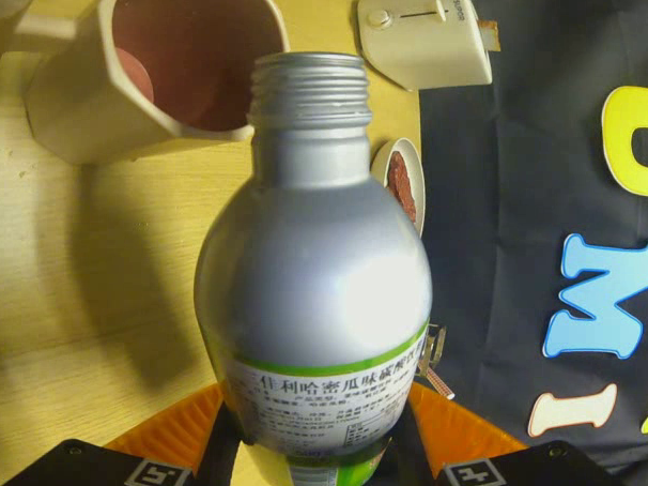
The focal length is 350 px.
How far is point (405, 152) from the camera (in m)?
0.545
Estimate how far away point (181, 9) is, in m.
0.153
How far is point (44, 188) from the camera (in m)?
0.175
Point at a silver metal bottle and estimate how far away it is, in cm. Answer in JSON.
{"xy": [314, 275], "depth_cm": 7.2}
